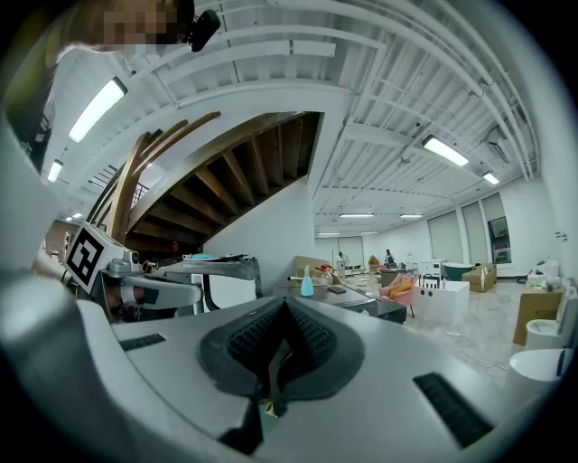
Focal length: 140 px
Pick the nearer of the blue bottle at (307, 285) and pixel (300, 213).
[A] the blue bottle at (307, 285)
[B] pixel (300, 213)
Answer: A
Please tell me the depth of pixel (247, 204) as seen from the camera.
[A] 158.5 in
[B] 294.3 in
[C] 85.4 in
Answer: C
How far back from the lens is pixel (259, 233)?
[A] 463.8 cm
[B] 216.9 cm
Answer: B
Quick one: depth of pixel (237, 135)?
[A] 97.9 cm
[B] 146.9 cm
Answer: A
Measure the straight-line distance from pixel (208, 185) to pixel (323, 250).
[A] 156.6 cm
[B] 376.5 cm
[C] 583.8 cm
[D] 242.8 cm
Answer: C
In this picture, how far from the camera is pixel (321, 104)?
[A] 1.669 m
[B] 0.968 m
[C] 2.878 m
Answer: B
